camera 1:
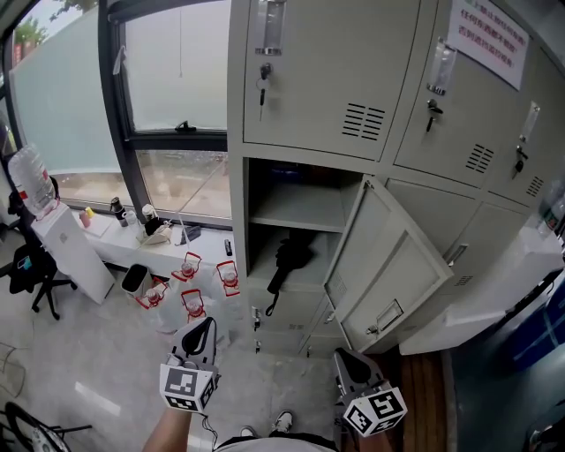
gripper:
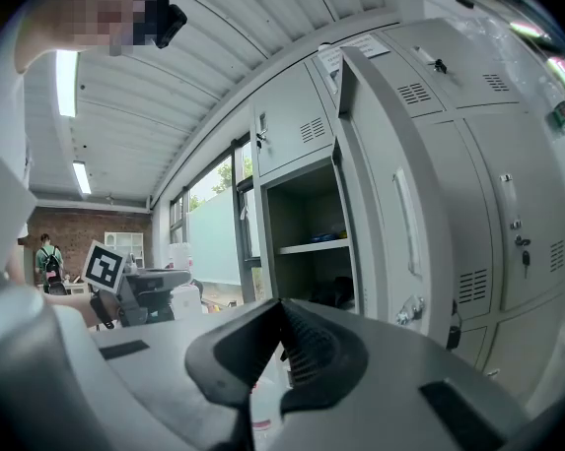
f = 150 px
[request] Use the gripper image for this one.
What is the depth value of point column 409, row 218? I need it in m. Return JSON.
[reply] {"estimate_m": 0.100}
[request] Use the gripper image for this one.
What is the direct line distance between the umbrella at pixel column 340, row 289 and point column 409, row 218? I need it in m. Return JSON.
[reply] {"estimate_m": 0.392}
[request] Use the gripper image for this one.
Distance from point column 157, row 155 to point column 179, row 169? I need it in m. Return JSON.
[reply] {"estimate_m": 0.455}
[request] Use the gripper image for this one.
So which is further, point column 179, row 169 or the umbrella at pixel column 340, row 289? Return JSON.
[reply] {"estimate": "point column 179, row 169"}
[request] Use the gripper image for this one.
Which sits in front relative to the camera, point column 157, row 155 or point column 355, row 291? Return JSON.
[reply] {"estimate": "point column 355, row 291"}
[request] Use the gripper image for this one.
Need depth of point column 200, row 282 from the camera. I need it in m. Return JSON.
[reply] {"estimate_m": 2.143}
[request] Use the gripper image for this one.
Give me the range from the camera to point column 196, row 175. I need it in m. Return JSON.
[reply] {"estimate_m": 2.379}
